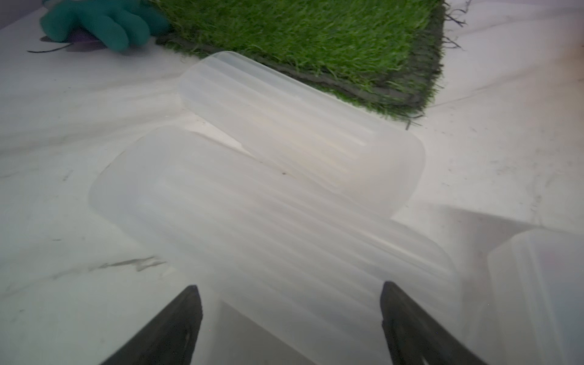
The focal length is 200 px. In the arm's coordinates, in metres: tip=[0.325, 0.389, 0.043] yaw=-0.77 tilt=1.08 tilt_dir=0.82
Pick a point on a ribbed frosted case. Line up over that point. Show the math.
Ribbed frosted case: at (297, 256)
Where the gripper would land: (291, 301)
Error right in the image ≈ 0.004 m
Error up in the image ≈ 0.023 m
Image right, in the arm's axes = (cos(yaw), sin(yaw)) = (cos(-0.77), sin(-0.77)) = (0.718, -0.696)
Image up, in the arm's axes = (-sin(yaw), cos(yaw)) = (0.696, 0.718)
Move = error right × image right + error up × image up = 0.004 × (0.718, -0.696) + 0.023 × (0.696, 0.718) = (0.019, 0.014) m
Target = tip + move = (0.325, 0.389) + (0.019, 0.014) = (0.344, 0.403) m
Length of the move = √(0.019² + 0.014²) = 0.024 m
Already lined up (within 0.02 m)? 0.024 ≥ 0.02, so no
